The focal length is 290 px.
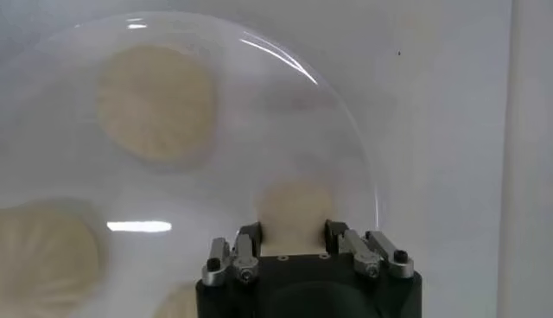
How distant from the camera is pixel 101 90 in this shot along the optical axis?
0.672 ft

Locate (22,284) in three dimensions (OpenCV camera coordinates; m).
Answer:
(-0.173, 0.081, 0.191)

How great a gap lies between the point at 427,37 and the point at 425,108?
7.7 cm

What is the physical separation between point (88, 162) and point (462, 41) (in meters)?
0.391

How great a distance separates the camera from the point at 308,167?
0.252 meters

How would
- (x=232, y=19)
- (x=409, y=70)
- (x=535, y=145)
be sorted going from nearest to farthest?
(x=232, y=19)
(x=409, y=70)
(x=535, y=145)

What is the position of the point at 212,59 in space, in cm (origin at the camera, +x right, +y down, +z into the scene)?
(-5.2, -8.2, 22.2)

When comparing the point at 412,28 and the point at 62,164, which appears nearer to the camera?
the point at 62,164

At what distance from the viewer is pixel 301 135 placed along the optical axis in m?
0.251

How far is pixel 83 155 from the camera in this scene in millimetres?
208

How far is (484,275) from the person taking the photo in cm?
32.0

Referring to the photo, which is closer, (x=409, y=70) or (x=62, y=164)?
(x=62, y=164)

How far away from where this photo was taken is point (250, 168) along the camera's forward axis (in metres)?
0.242

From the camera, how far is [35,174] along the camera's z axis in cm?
19.7

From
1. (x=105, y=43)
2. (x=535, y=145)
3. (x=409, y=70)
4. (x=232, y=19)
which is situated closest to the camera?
(x=105, y=43)

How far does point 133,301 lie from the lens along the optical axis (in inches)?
8.46

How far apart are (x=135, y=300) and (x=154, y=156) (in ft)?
0.362

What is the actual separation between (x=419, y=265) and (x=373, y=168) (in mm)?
117

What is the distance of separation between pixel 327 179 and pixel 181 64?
0.502ft

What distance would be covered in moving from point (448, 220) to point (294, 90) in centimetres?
22.1

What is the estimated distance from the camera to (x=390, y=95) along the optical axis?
28.9cm

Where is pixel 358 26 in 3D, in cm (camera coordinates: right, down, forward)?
(7.8, -13.6, 27.9)

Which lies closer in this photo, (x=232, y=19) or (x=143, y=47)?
(x=143, y=47)
